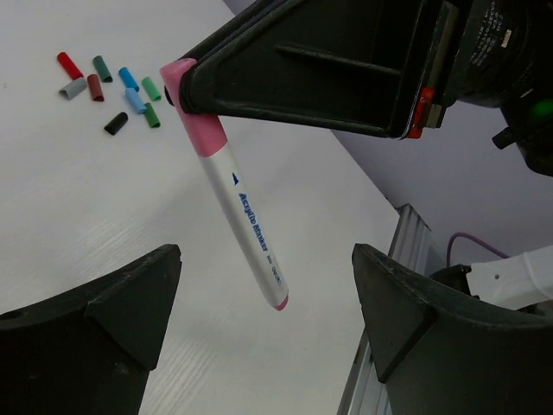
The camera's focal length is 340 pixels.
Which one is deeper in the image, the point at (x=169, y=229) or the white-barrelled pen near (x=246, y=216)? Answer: point at (x=169, y=229)
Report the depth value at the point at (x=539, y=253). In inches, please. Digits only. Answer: 16.2
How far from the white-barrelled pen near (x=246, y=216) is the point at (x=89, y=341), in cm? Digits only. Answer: 7.8
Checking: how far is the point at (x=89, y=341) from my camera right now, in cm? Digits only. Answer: 7.9
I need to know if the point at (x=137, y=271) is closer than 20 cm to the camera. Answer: Yes.
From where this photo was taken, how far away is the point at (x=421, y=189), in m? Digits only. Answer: 0.735
